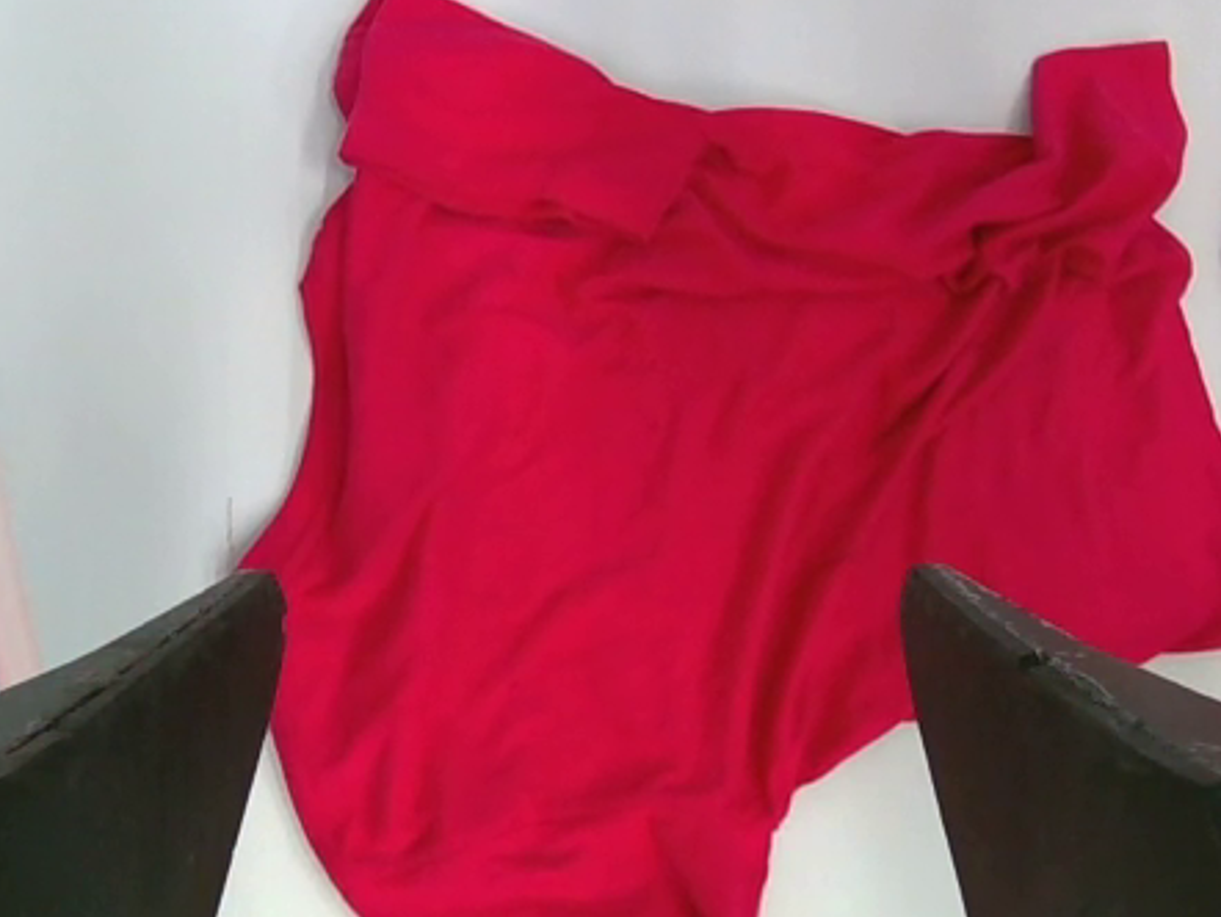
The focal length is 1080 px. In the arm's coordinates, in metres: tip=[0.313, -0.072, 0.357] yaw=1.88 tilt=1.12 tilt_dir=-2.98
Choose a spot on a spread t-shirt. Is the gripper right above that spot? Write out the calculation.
Spread t-shirt: pixel (758, 481)
Where the gripper would land: (373, 663)
Offset right in the image ≈ 0.186 m
Offset up in the image ≈ 0.090 m
Image right, in the arm's axes = (cos(yaw), sin(yaw)) = (cos(1.88), sin(1.88)) = (-0.304, 0.953)
Image up, in the arm's axes = (-sin(yaw), cos(yaw)) = (-0.953, -0.304)
Move = offset right × image right + offset up × image up = 0.186 × (-0.304, 0.953) + 0.090 × (-0.953, -0.304) = (-0.142, 0.150) m
Goal = tip + move = (0.313, -0.072) + (-0.142, 0.150) = (0.171, 0.078) m
Length of the move = √((-0.142)² + 0.150²) = 0.207 m
Lined up (within 0.02 m)? 0.207 ≥ 0.02, so no
